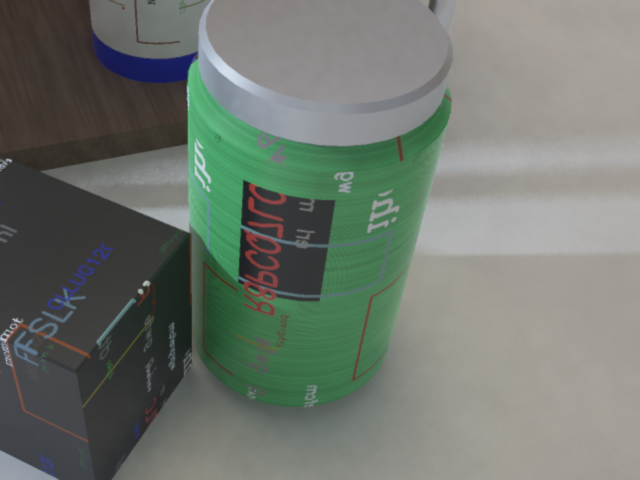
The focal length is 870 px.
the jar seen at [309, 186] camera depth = 24.8 centimetres
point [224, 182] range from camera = 26.0 centimetres
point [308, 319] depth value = 29.1 centimetres
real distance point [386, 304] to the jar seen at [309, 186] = 7.5 centimetres
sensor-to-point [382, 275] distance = 28.8 centimetres
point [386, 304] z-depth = 30.6 centimetres
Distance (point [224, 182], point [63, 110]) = 19.4 centimetres
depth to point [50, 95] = 42.9 centimetres
